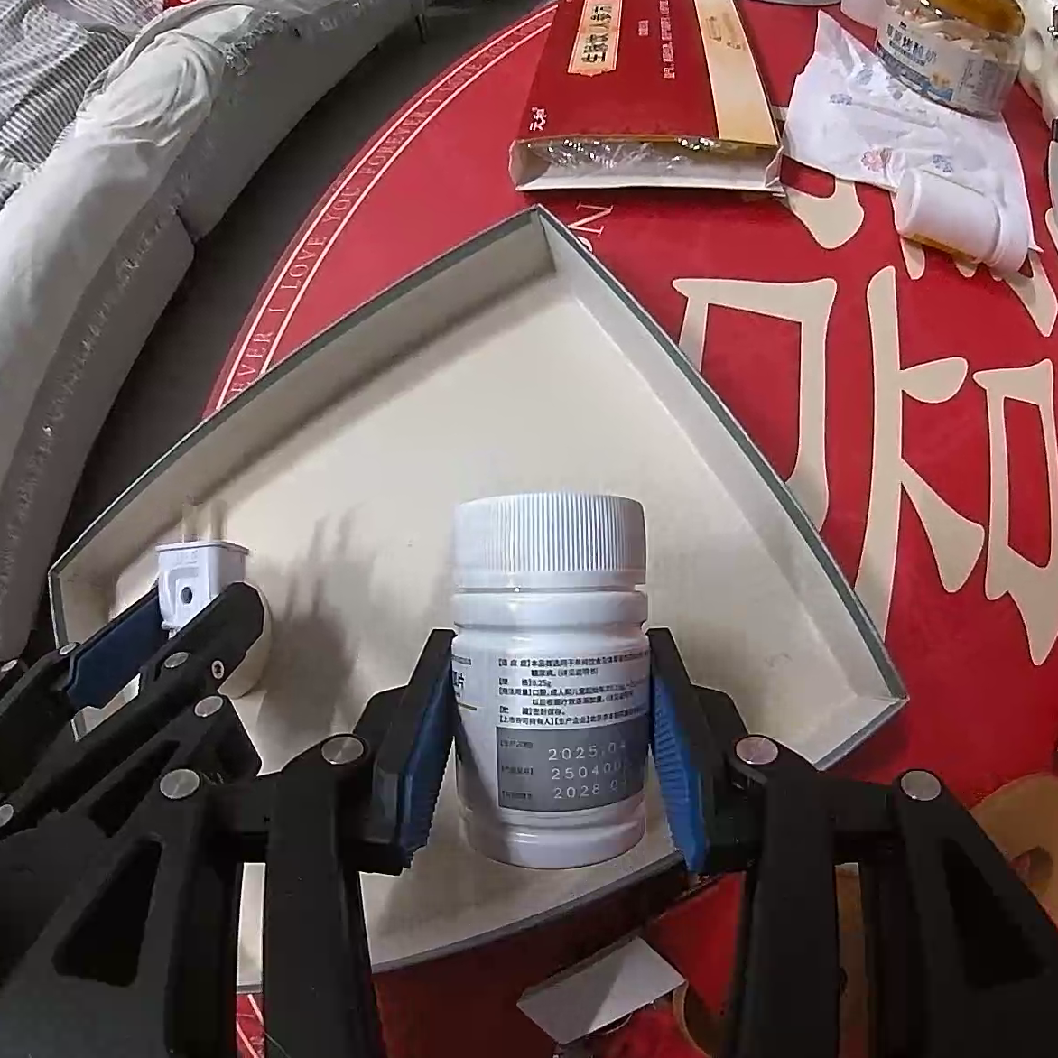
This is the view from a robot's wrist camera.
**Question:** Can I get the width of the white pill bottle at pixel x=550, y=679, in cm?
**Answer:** It measures about 3.5 centimeters.

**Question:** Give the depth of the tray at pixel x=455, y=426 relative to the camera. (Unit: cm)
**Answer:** I'd say 20.3 centimeters.

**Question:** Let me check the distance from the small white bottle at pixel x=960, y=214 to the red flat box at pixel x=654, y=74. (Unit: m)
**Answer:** Roughly 0.170 meters.

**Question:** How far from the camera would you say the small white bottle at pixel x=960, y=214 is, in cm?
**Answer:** 16.5 centimeters or so.

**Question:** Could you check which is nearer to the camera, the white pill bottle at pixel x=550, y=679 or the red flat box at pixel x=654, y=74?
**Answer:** That's the white pill bottle.

